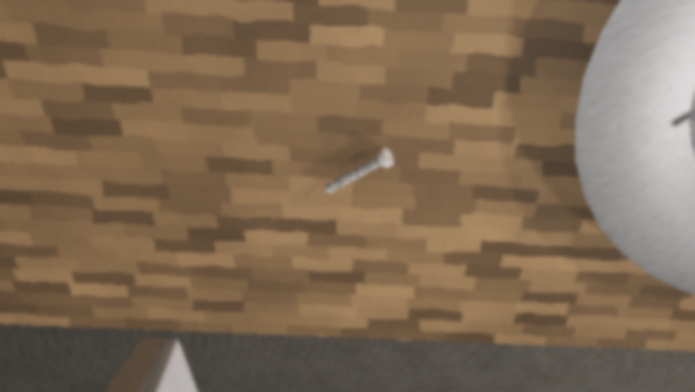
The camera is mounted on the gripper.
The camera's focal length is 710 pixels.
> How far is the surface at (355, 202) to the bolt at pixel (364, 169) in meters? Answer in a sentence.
The distance of the surface at (355, 202) from the bolt at pixel (364, 169) is about 0.024 meters.
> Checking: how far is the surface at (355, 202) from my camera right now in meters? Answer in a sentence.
The scene depth at the surface at (355, 202) is 0.320 meters.
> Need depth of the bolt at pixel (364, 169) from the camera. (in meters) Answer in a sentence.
The distance between the lens and the bolt at pixel (364, 169) is 0.301 meters.
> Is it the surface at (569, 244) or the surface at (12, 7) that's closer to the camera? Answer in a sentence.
Between the surface at (569, 244) and the surface at (12, 7), the lens is nearest to the surface at (12, 7).
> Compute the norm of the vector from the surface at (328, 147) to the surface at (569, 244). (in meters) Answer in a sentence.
The real-world distance between the surface at (328, 147) and the surface at (569, 244) is approximately 0.122 meters.
